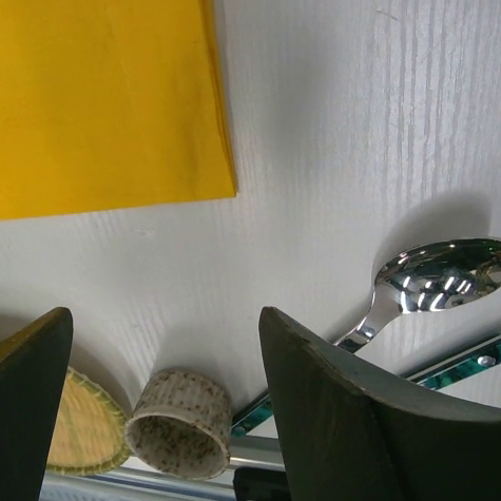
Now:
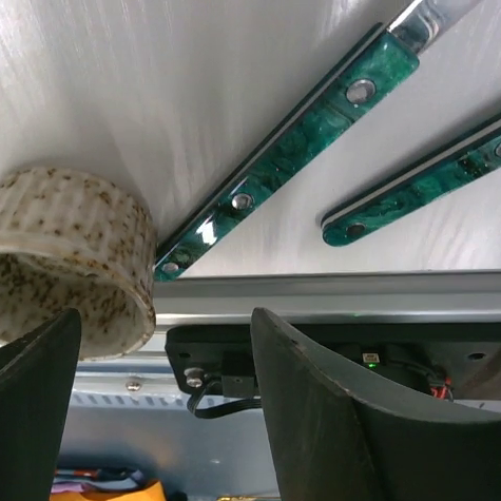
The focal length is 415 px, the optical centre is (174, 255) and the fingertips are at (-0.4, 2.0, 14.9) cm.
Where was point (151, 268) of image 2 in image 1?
[229, 429]
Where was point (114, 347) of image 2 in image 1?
[205, 472]
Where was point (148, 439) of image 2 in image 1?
out of view
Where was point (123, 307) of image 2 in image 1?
[212, 449]
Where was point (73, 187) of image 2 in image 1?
[195, 384]
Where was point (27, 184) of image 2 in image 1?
[174, 380]
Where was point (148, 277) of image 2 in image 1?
[228, 434]
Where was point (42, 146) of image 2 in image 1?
[183, 362]
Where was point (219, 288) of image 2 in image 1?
[269, 445]
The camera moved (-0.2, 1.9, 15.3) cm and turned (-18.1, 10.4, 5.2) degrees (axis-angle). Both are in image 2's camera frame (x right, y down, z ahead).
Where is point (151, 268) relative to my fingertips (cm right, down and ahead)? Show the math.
In image 1: (229, 429)
Lens distortion: small, but the parallax is too slight for a reliable depth
Depth by eye ≈ 14.4 cm
Right of the camera = (x - centre x) · depth / focal length = (151 - 174) · 14.4 / 415 = -0.8 cm
Down from the camera = (y - centre y) · depth / focal length = (268 - 255) · 14.4 / 415 = 0.5 cm
From the fingertips = (right, down, depth) - fingertips = (-0.8, 0.5, 14.4) - (-0.4, 2.0, 14.9) = (-0.4, -1.5, -0.5) cm
Between the fingers? maybe
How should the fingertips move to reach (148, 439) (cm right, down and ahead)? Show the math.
In image 1: out of view, so can't triangulate
Depth by eye ≈ 37.0 cm
Right of the camera = (x - centre x) · depth / focal length = (148 - 174) · 37.0 / 415 = -2.3 cm
Down from the camera = (y - centre y) · depth / focal length = (439 - 255) · 37.0 / 415 = 16.4 cm
From the fingertips = (right, down, depth) - fingertips = (-2.3, 16.4, 37.0) - (-0.4, 2.0, 14.9) = (-1.9, 14.4, 22.1) cm
Between the fingers? no
